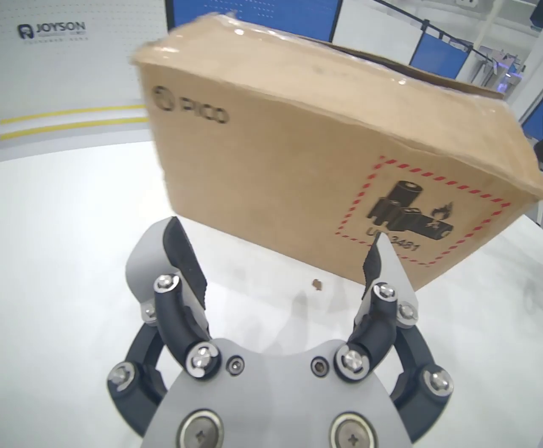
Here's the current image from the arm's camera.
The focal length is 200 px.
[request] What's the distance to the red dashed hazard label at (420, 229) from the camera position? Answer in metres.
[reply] 0.158
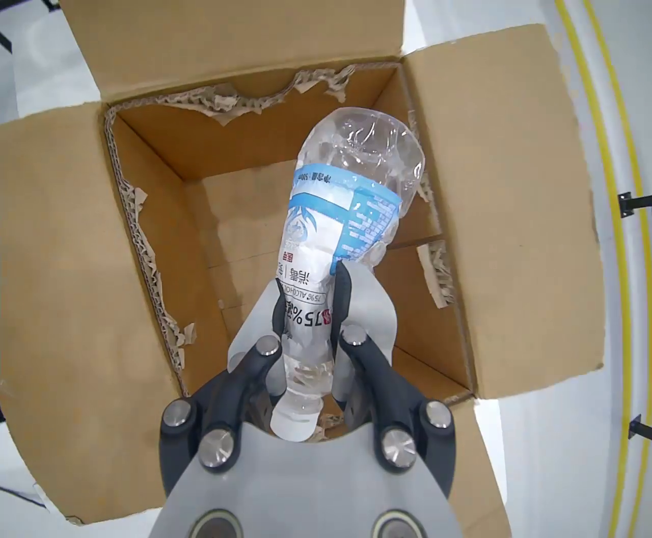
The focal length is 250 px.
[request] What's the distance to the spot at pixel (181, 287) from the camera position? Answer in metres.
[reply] 0.212
